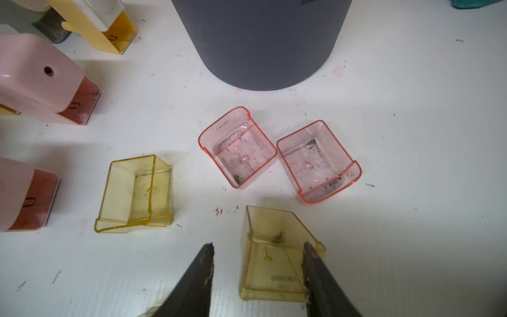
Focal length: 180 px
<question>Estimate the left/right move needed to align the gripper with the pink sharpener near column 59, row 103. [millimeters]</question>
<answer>Left: 207 millimeters.</answer>
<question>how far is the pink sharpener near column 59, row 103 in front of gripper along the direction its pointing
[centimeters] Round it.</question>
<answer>12 centimeters.</answer>
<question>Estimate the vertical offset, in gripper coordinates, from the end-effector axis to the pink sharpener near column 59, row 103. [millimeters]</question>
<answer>Up: 50 millimeters.</answer>
